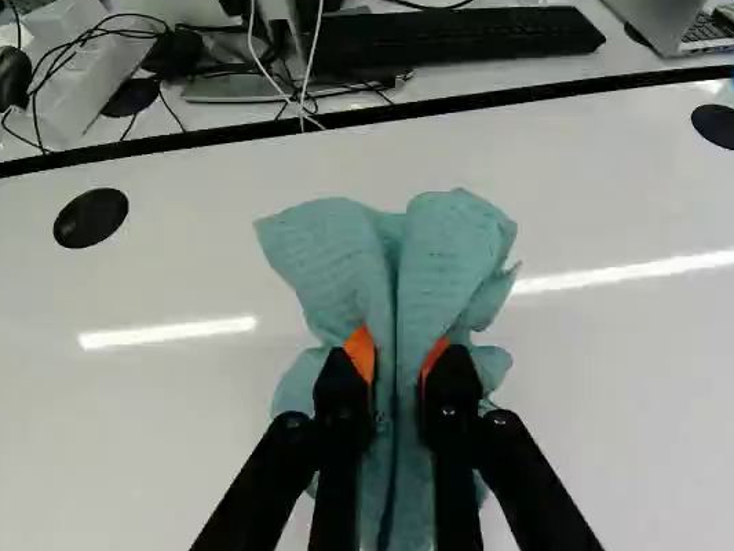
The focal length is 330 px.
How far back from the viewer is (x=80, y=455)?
0.296 meters

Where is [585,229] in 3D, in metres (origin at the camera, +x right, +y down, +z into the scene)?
(0.244, -0.052, 0.346)

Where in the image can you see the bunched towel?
(455,255)

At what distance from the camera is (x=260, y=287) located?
356mm

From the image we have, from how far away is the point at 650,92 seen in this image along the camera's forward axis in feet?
1.415

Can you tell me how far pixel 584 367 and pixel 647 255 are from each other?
15.1cm

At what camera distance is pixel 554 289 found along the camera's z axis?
31.8 centimetres

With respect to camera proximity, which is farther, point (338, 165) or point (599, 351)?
point (338, 165)

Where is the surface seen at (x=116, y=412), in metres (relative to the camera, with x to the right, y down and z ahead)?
(-0.223, 0.123, 0.310)

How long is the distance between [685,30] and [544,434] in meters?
0.571

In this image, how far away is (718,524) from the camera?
21.8cm

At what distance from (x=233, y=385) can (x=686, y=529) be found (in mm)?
388

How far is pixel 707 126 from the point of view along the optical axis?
39.3 cm

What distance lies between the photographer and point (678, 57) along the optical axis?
0.451 m

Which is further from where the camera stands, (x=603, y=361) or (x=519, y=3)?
(x=519, y=3)

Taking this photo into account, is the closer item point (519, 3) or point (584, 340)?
point (584, 340)

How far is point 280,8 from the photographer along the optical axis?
0.406 meters

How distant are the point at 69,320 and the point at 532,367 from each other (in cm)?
46.2
